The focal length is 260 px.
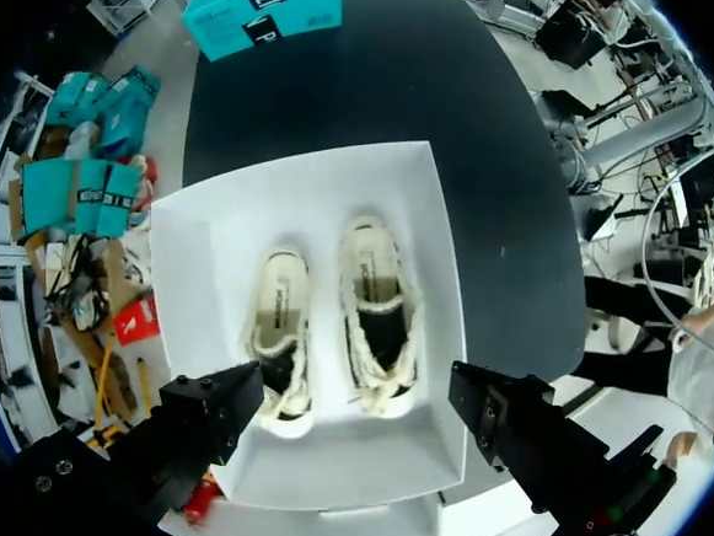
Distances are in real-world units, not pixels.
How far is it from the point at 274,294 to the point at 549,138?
590 mm

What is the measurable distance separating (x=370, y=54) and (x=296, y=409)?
58.8cm

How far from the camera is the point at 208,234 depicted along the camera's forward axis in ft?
1.110

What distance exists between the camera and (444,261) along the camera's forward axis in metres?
0.238

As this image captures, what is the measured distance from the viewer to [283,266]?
1.062ft

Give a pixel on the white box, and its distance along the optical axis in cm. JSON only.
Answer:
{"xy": [189, 293], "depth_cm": 27.1}

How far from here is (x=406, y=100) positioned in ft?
1.192

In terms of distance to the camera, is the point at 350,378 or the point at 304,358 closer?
the point at 304,358

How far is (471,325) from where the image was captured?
357 millimetres

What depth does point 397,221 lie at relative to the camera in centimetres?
34.9

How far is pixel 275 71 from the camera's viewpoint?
1.177 feet

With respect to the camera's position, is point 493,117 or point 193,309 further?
point 493,117

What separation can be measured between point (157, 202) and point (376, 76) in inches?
15.37

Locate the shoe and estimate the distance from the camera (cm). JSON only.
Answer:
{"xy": [379, 312], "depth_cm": 27.3}

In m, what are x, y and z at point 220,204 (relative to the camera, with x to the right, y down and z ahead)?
(-0.167, -0.079, 0.281)

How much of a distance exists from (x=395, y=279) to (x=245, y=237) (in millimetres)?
217

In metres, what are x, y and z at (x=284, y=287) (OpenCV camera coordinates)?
(-0.094, 0.024, 0.327)

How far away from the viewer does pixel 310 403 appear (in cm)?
29.3

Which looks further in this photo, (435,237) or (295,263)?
(295,263)
